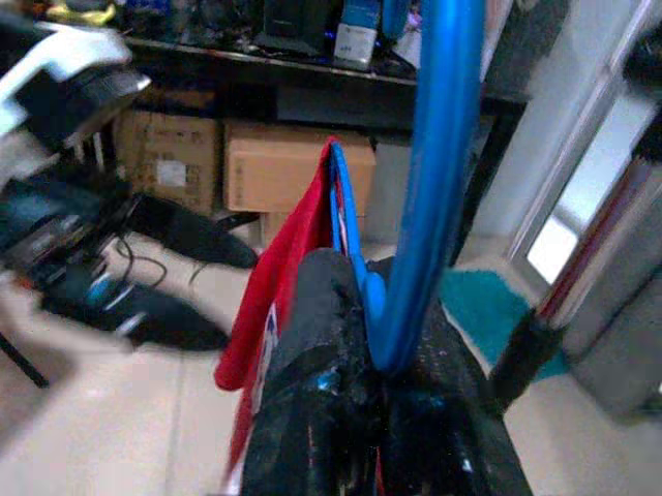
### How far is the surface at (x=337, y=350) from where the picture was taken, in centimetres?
It's roughly 6.0 cm from the lens.

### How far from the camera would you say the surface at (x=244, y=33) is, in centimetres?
About 106.2 cm.

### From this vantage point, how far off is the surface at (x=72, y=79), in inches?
It's roughly 6.3 in from the lens.

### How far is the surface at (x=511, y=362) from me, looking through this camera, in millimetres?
Roughly 291 mm.

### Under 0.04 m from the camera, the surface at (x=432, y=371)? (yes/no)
no

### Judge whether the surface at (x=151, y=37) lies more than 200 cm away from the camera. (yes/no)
no

